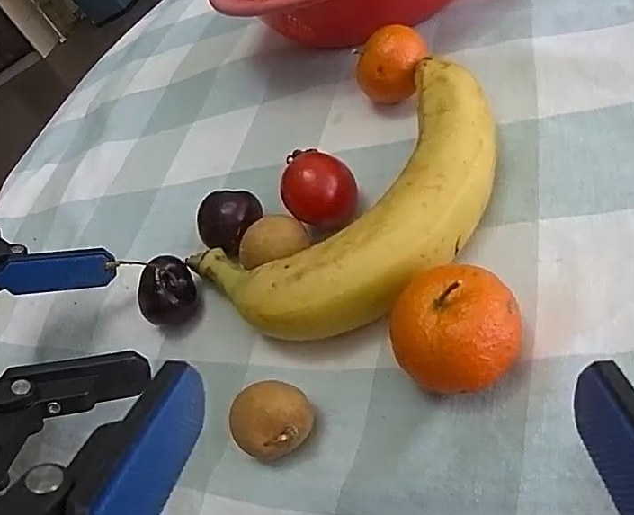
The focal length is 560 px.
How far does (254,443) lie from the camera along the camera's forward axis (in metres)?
0.167

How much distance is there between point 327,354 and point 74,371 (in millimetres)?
91

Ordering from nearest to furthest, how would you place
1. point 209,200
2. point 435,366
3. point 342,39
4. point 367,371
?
1. point 435,366
2. point 367,371
3. point 209,200
4. point 342,39

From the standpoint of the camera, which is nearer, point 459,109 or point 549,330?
point 549,330

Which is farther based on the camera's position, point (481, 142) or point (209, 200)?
point (209, 200)

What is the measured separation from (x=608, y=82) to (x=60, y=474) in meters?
0.230

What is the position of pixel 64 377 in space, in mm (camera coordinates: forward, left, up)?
(175, 89, -42)

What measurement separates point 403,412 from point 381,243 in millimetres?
55

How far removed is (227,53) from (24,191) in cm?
21.1

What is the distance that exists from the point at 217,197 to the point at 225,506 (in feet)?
0.430

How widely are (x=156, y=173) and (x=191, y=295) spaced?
124 millimetres

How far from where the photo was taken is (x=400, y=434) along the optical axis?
16.3 centimetres

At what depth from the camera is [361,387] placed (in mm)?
180

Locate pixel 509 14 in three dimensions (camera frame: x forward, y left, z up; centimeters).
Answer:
(25.3, -9.8, 12.6)

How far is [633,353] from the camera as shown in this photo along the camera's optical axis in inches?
5.49

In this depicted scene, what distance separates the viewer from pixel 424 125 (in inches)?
8.02

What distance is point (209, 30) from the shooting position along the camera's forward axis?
16.75 inches

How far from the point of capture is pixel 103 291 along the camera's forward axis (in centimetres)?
28.4

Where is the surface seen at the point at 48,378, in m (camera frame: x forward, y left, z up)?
(0.172, 0.094, -0.043)

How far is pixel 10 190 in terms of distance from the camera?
0.438 m

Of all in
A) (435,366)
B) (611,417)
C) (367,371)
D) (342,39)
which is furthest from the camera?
(342,39)

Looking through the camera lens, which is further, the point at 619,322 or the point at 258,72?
the point at 258,72

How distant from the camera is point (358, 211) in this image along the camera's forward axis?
0.748ft
